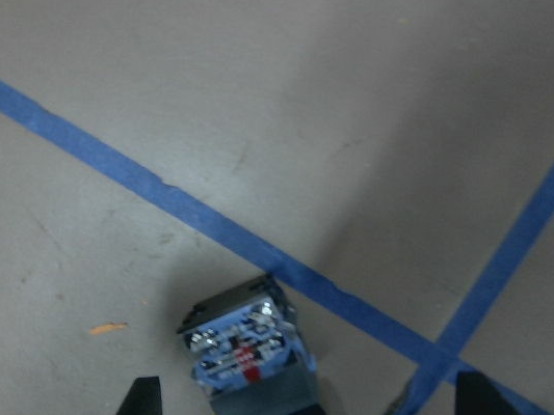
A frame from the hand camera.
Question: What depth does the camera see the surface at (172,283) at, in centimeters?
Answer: The surface at (172,283) has a depth from the camera of 18.0 centimeters.

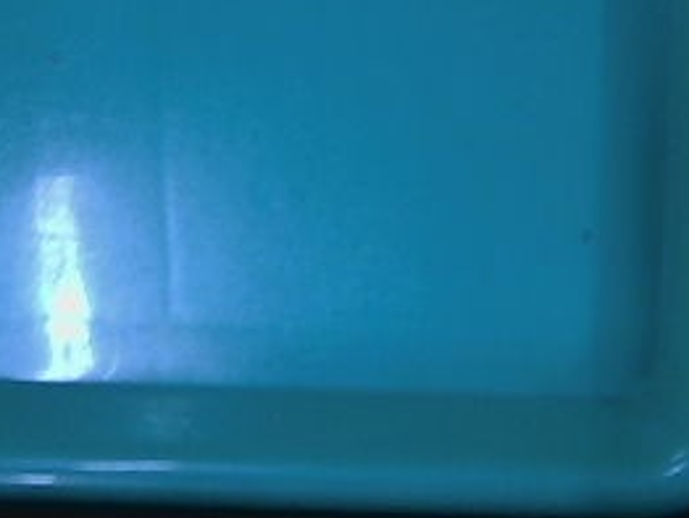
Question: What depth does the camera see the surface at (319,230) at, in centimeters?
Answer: The surface at (319,230) has a depth from the camera of 26.5 centimeters.

